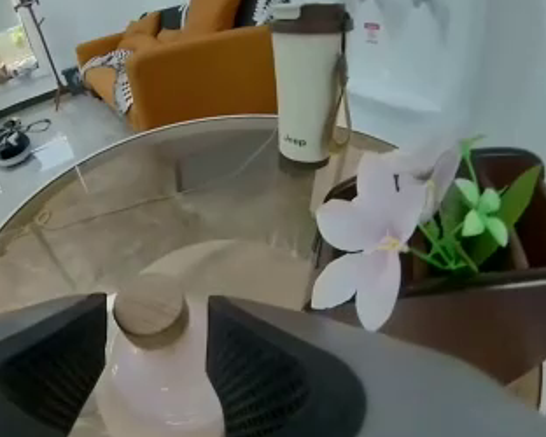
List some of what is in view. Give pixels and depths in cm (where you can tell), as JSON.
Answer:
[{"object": "tumbler", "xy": [308, 88], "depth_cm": 26.5}, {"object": "container", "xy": [163, 416]}, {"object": "brown cap", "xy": [147, 320]}, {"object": "flower", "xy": [382, 226]}]

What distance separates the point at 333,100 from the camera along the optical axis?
0.915 feet

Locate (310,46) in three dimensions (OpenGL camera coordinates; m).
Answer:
(0.046, 0.158, -0.232)

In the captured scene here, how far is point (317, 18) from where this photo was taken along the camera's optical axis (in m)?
0.22

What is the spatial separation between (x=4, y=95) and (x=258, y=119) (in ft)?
10.38

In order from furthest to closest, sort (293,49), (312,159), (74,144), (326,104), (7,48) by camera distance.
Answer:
(7,48), (74,144), (312,159), (326,104), (293,49)

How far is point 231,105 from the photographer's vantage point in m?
0.92

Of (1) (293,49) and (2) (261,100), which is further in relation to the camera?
(2) (261,100)

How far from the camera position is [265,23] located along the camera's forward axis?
0.89 meters

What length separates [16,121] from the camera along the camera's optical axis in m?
1.44

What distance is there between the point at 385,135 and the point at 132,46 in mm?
1720

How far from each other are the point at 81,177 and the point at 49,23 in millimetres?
2917

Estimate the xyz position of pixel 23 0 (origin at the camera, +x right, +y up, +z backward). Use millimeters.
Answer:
(-1938, 1882, -1072)

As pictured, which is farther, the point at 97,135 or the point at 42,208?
the point at 97,135

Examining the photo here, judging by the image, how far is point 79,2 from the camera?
163.9 centimetres

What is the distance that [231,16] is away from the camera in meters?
0.93

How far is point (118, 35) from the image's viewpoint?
1.60 m

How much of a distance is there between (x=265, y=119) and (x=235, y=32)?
0.56 metres
